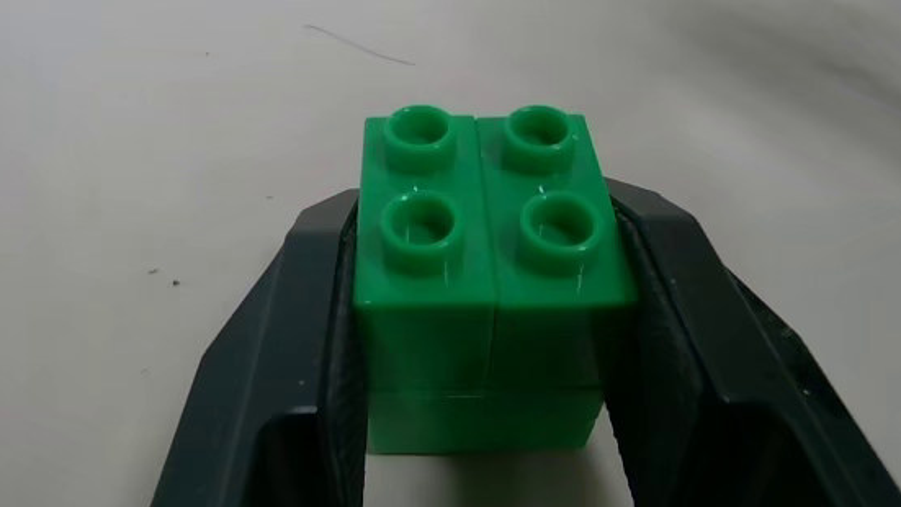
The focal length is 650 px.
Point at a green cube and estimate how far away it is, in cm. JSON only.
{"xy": [424, 283], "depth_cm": 7.0}
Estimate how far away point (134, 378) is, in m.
0.09
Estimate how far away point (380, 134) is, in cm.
8.7
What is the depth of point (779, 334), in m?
0.06
